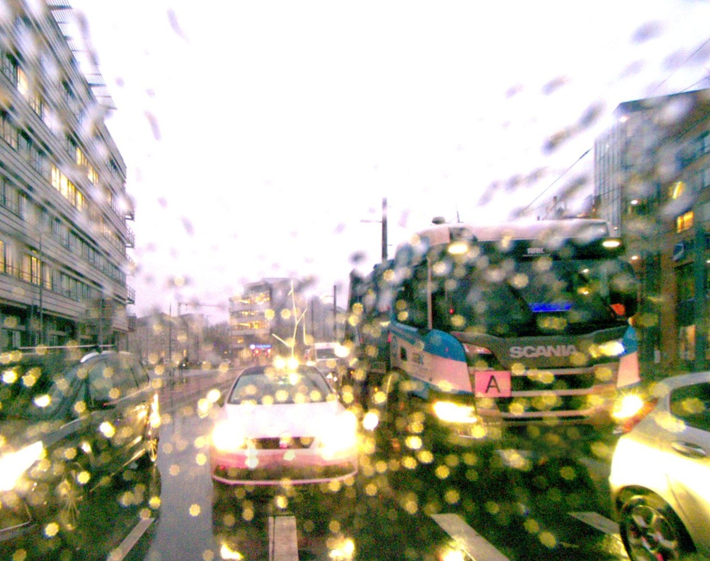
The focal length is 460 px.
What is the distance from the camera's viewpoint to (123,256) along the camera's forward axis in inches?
1728

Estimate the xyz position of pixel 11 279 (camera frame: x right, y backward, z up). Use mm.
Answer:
(-16711, -20074, 248)

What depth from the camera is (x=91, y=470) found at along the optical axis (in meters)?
3.88

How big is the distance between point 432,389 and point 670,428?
2.44 m

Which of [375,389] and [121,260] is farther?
[121,260]

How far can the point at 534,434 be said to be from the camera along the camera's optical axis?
5.31 m

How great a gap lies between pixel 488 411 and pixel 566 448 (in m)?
1.00

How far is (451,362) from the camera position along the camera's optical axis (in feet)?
17.5

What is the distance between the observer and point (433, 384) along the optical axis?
5.47m

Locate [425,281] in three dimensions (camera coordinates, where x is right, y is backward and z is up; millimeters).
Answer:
(781, -5924, -41)

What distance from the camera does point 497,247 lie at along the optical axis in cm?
574

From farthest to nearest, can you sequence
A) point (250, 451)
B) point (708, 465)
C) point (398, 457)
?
point (398, 457) > point (250, 451) > point (708, 465)

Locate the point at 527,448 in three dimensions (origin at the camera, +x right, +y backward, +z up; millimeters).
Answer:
(1840, -5288, -1863)

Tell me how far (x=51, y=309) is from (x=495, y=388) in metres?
27.6

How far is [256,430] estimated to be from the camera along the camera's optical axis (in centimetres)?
499

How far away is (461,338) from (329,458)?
6.67ft

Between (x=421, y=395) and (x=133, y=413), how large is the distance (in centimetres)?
367

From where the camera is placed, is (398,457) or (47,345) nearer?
(398,457)

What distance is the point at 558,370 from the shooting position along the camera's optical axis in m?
5.42

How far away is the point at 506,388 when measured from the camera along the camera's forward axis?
5.30m

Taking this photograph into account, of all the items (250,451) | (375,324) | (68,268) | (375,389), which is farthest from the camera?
(68,268)

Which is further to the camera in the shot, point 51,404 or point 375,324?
point 375,324

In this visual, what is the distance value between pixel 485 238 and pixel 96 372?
4788 millimetres
